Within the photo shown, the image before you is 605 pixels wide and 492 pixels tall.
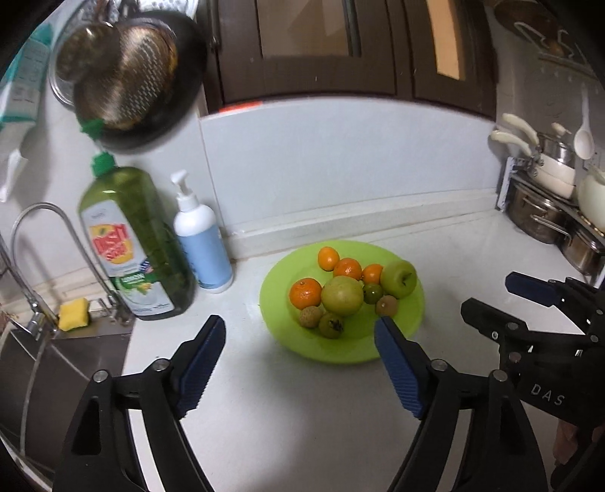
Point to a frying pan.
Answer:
(136,76)

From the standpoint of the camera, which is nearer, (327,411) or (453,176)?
(327,411)

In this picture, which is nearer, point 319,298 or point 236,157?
point 319,298

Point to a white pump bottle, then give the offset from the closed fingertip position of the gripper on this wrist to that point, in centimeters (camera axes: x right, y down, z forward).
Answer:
(202, 246), offset (-12.7, -4.9, 15.7)

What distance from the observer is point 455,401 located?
52mm

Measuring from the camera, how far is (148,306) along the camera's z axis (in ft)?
0.909

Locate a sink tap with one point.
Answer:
(68, 226)

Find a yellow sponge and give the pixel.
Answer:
[75,313]

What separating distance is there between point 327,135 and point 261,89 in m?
0.144

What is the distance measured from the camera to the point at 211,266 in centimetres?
31.1

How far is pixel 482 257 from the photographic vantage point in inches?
13.57

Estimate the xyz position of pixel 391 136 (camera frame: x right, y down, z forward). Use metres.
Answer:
(0.162, -0.214, 0.348)

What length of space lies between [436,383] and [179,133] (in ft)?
1.254

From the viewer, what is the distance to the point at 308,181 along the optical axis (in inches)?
14.57

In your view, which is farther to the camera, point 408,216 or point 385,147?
point 408,216

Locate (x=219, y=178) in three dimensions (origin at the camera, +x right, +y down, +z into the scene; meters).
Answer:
(-0.125, -0.121, 0.332)

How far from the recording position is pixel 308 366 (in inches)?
9.32

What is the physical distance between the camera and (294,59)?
295mm

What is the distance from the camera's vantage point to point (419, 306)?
0.261 meters

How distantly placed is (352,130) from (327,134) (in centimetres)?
4.5

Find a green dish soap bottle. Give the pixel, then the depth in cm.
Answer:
(132,242), 22.4 cm

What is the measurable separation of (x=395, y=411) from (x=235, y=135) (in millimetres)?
401
